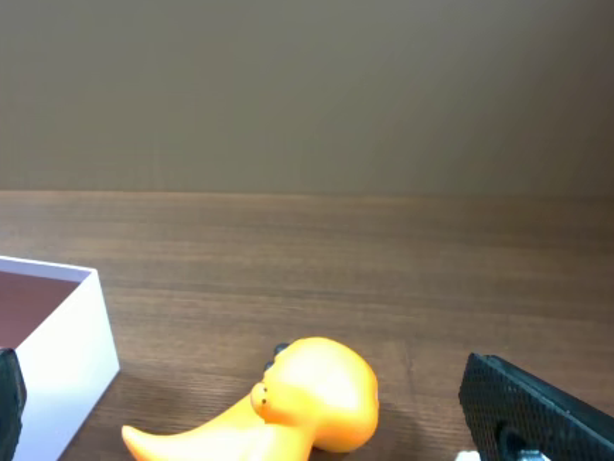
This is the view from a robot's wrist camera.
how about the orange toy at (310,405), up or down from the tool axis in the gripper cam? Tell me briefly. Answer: Down.
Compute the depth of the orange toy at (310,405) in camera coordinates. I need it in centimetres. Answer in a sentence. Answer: The depth is 24.7 cm.
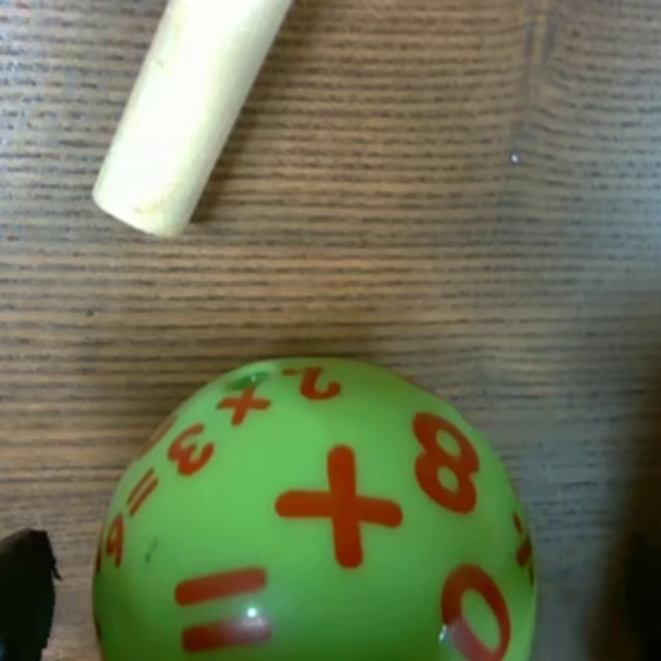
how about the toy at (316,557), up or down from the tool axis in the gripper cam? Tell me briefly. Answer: Up.
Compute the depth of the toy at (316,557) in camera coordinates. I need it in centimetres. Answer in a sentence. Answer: The depth is 6.9 cm.
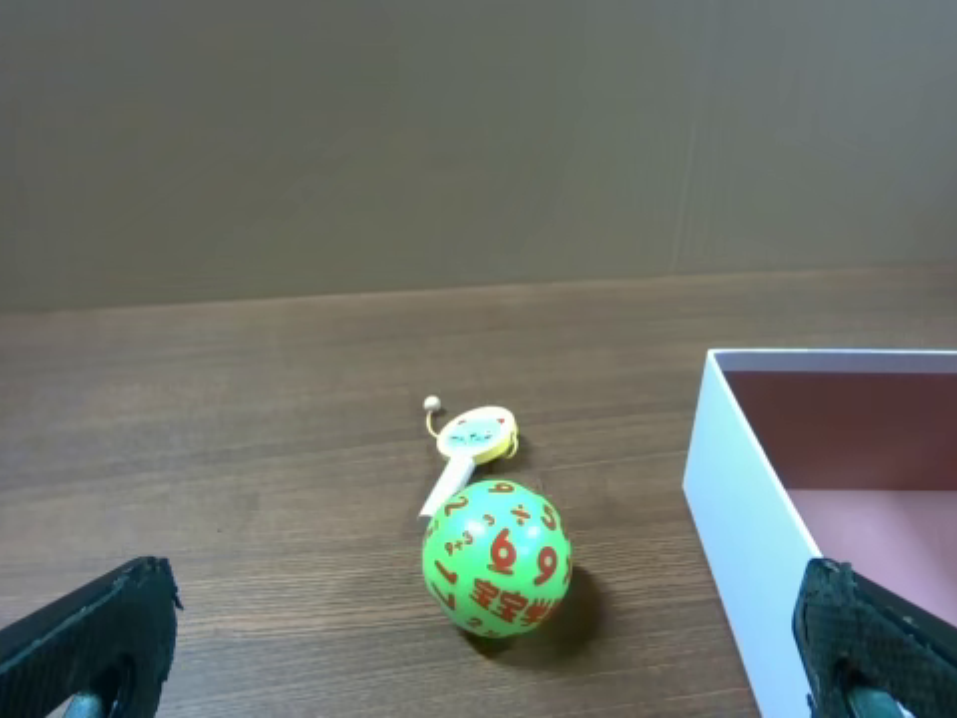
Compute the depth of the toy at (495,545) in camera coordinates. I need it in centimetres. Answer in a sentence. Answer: The depth is 25.7 cm.
